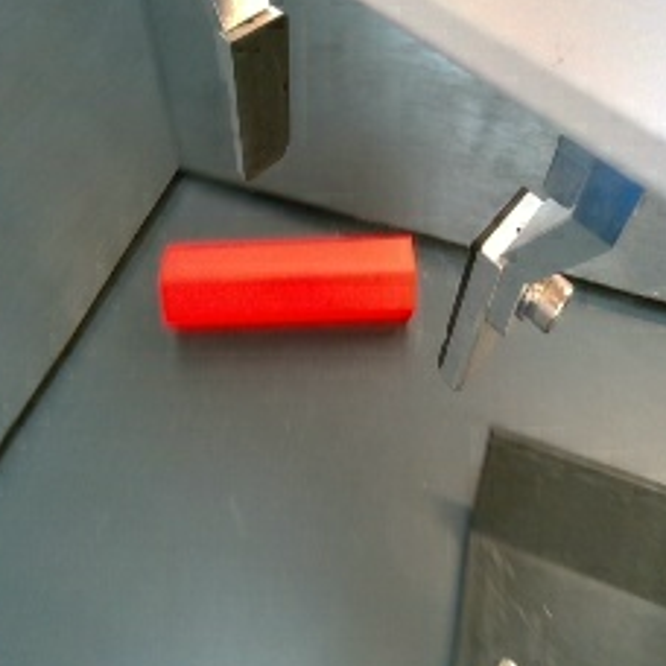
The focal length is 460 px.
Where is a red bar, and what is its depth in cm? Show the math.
Pixel: (314, 281)
Opposite edges: (161, 287), (415, 278)
Size in pixels = sqrt((415 - 161)**2 + (287 - 278)**2) = 254 px
Real size ~ 14.8 cm
Distance = focal length * real size / size in pixels = 460 * 14.8 / 254 = 26.8 cm
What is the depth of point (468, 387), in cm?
26.9
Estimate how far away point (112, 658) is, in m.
0.20
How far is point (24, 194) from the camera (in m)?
0.28
